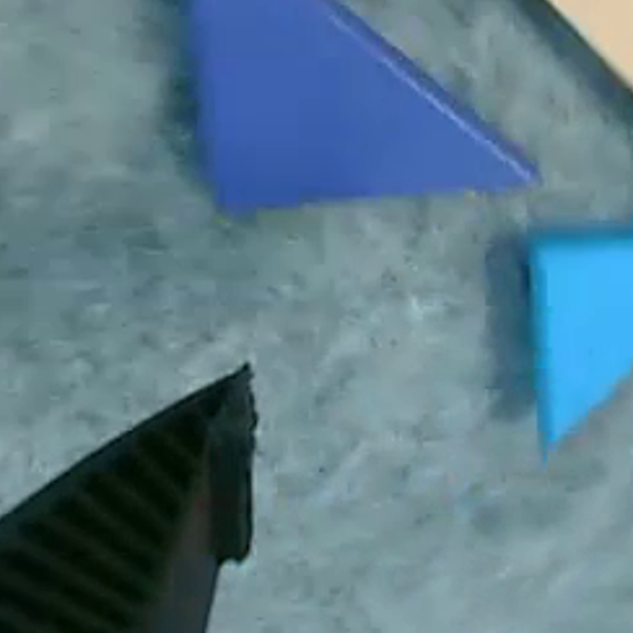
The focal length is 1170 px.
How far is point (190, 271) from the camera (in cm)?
18.9
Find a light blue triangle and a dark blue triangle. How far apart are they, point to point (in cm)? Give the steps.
Light blue triangle: at (613, 289), depth ≈ 17.7 cm
Dark blue triangle: at (317, 112), depth ≈ 16.8 cm
Gap across the image ≈ 5.2 cm
Depth gap = 17.7 - 16.8 = 0.9 cm
Total distance = √(gap across the image² + depth gap²) = √(5.2² + 0.9²) = 5.3 cm
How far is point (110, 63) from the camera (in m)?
0.176
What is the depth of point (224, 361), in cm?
19.6
